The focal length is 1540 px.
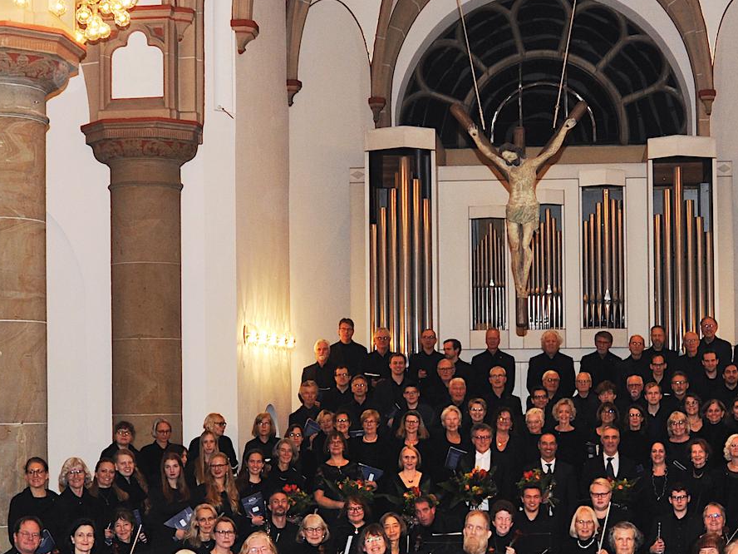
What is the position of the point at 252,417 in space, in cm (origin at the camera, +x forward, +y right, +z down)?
(1467, -109, 133)

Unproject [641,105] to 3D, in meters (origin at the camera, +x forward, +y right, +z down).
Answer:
(19.35, 3.43, -2.17)

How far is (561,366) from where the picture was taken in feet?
48.7

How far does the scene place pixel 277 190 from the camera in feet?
52.3

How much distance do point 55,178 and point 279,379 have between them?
10.2ft

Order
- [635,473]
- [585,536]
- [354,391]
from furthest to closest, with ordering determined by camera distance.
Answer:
[354,391]
[635,473]
[585,536]

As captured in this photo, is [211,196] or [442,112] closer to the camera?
[211,196]

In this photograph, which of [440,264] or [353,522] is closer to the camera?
[353,522]

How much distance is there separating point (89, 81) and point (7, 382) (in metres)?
4.72

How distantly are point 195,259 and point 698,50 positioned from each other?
745cm

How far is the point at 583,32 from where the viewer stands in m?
19.6

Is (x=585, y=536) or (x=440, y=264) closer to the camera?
(x=585, y=536)

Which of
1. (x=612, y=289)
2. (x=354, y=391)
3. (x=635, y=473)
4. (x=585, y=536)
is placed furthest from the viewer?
(x=612, y=289)

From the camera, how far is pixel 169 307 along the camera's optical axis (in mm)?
13640

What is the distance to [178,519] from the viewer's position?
9053 millimetres

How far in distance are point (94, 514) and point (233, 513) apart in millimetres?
915

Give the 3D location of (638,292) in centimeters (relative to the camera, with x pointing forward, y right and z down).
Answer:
(1746, 308, 17)

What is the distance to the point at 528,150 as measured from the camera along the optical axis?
17.2 metres

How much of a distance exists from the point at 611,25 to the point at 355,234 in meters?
4.42

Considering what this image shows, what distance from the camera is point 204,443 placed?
37.7ft

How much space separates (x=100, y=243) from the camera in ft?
46.2

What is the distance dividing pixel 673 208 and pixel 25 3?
32.0ft

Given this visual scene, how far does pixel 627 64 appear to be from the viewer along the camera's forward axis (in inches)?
765
